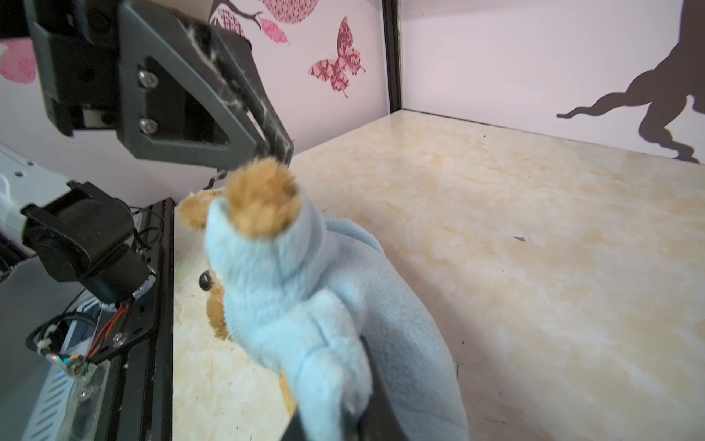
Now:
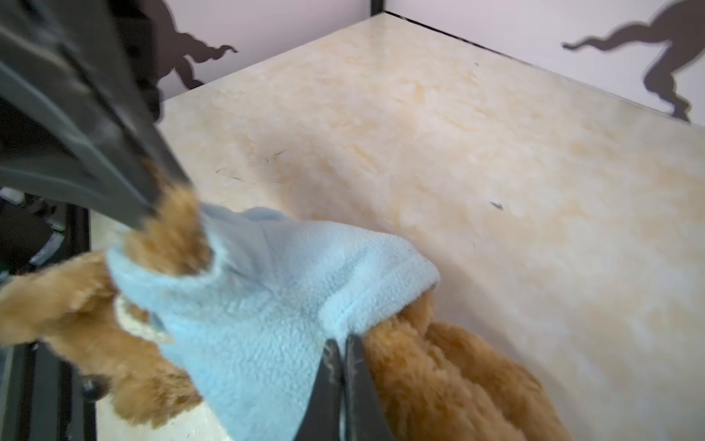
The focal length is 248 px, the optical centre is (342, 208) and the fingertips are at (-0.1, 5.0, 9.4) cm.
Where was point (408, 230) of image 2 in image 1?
[439, 262]
